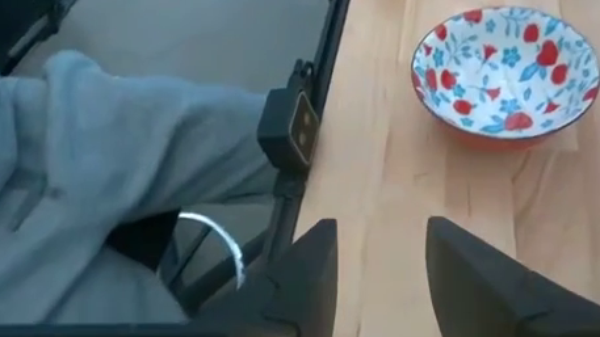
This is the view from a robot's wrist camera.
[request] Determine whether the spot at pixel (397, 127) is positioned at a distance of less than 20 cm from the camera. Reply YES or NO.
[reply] NO
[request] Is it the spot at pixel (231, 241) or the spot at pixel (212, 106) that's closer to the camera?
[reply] spot at pixel (212, 106)
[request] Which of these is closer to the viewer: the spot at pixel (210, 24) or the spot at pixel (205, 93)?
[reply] spot at pixel (205, 93)
